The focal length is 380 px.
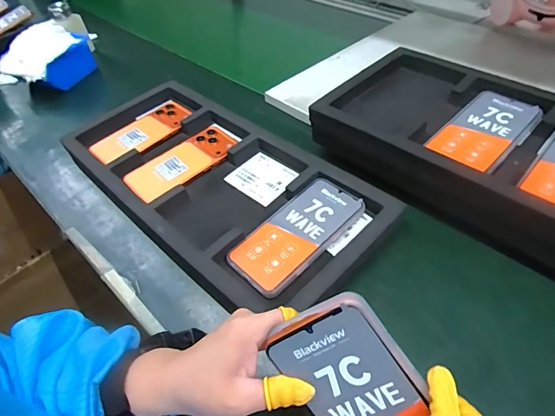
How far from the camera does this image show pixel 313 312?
24.9 centimetres

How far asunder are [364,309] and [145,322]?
26.9cm

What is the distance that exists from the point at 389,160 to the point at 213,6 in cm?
98.5

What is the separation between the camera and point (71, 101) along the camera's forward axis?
74.1 cm

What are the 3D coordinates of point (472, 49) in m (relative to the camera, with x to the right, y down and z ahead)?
(0.382, -0.310, 0.743)

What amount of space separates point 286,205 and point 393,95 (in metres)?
0.236

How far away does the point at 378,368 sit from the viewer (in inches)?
9.75

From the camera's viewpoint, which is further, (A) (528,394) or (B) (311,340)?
(A) (528,394)

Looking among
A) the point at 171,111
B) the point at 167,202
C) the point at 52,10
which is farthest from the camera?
the point at 52,10

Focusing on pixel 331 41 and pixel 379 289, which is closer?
pixel 379 289

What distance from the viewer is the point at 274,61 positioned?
109.2cm

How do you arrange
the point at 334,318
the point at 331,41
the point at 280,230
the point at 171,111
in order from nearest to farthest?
the point at 334,318 → the point at 280,230 → the point at 171,111 → the point at 331,41

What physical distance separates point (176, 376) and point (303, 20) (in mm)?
992

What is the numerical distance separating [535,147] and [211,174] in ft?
1.351

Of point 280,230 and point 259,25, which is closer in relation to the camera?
point 280,230

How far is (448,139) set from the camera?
0.450 m

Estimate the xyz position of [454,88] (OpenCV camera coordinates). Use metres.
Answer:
(0.240, -0.162, 0.513)

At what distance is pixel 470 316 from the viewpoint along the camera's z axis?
0.377 metres

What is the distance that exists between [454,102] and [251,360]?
1.411 ft

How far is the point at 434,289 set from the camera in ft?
1.313

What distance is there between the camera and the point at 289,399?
25.3 centimetres

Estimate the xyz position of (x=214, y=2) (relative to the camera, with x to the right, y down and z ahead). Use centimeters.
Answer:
(-19.6, -64.1, 118.5)

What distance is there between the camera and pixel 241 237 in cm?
44.0
